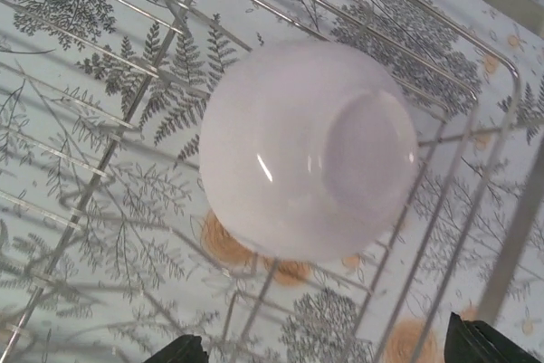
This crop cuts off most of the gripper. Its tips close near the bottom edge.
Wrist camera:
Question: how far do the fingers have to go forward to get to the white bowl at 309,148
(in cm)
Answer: It's 7.2 centimetres.

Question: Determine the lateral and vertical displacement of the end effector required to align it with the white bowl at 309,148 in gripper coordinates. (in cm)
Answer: Go 0.7 centimetres left and 3.2 centimetres up.

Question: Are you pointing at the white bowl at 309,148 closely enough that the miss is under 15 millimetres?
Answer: no

